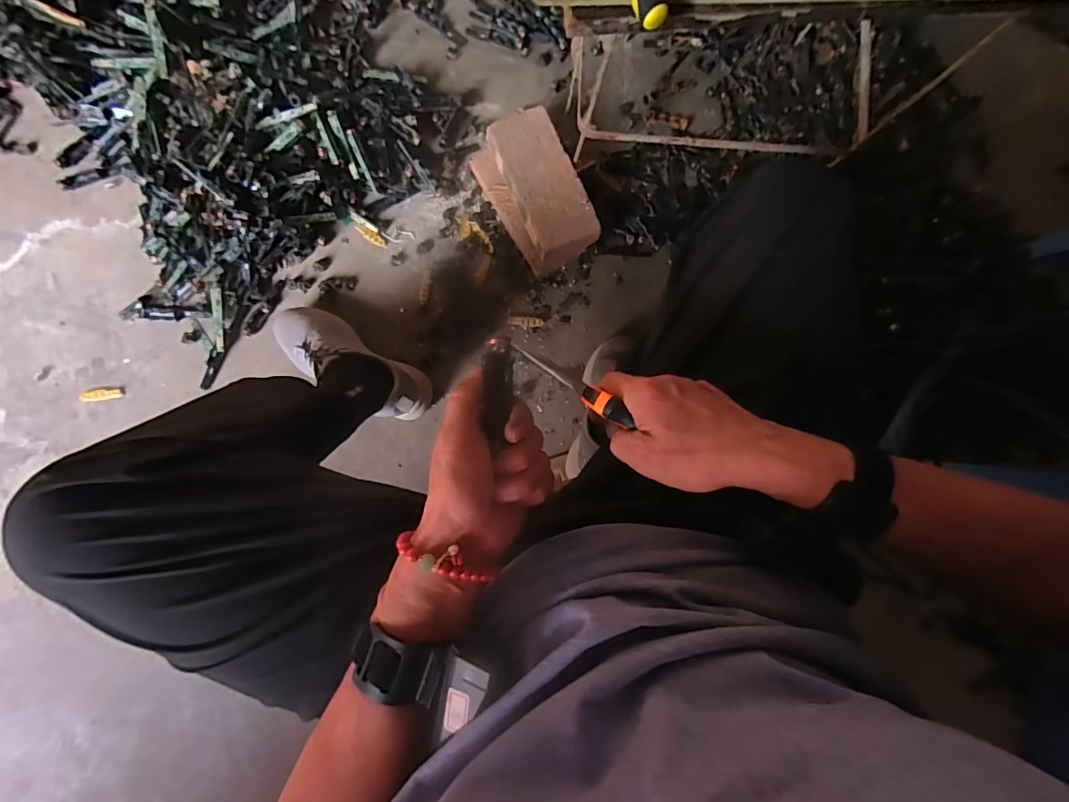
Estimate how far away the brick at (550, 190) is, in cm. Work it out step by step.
Opposite edges: (518, 112), (571, 262)
True span ≈ 24.6 cm
Span in pixels = √((571 - 518)² + (262 - 112)²) = 159 px
Focal length ≈ 480 px
Depth = focal length · true span / span in pixels = 480 · 24.6 / 159 = 74.3 cm
